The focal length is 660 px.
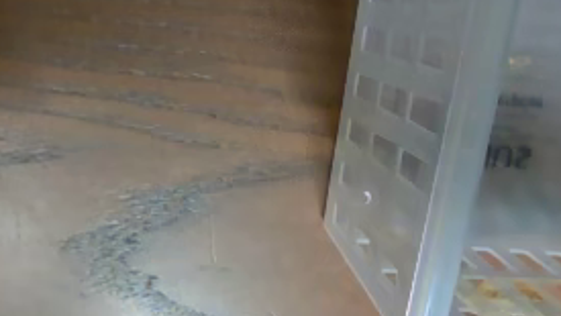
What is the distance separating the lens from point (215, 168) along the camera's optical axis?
20.7cm

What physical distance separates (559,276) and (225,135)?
11.4cm

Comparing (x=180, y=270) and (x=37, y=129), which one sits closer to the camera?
(x=37, y=129)

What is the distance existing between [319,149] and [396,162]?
2.25 inches

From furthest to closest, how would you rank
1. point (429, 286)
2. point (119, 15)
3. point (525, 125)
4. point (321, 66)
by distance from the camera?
point (525, 125)
point (321, 66)
point (119, 15)
point (429, 286)

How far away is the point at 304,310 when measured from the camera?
0.23m

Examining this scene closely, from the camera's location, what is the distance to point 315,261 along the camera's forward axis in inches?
8.84

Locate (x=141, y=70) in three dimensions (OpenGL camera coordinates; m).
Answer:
(-0.041, 0.026, -0.193)

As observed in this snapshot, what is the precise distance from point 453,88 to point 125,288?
12.7 cm

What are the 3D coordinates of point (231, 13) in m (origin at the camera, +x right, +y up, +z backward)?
(-0.015, 0.043, -0.196)

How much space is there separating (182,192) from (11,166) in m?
0.05

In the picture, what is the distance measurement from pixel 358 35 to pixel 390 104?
0.139ft

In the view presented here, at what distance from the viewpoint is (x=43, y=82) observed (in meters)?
0.19

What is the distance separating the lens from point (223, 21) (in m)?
0.20

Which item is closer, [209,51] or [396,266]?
[396,266]

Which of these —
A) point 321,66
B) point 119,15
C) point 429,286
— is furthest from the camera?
point 321,66

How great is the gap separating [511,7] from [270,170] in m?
0.10

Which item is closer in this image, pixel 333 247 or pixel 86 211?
pixel 86 211

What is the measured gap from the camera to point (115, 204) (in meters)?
0.20

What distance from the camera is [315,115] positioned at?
0.694ft

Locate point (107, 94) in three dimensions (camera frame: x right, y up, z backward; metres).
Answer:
(-0.052, 0.019, -0.192)

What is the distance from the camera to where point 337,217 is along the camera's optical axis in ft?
0.68

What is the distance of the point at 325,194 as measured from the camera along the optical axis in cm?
22.0
